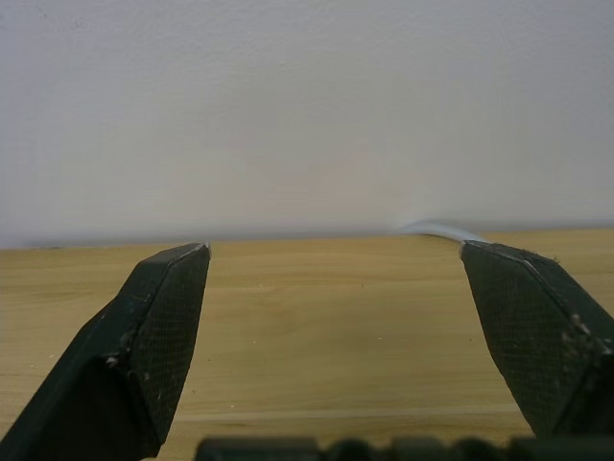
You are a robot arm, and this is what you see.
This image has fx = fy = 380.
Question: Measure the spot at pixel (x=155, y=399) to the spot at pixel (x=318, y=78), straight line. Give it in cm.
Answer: 19.1 cm

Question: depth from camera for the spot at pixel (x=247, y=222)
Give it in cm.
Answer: 29.0 cm

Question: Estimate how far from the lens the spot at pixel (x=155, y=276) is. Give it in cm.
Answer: 7.3 cm

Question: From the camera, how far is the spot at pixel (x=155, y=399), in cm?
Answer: 6.5 cm

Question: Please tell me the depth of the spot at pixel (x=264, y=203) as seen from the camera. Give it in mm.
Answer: 278 mm

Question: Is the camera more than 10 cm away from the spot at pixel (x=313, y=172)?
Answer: yes

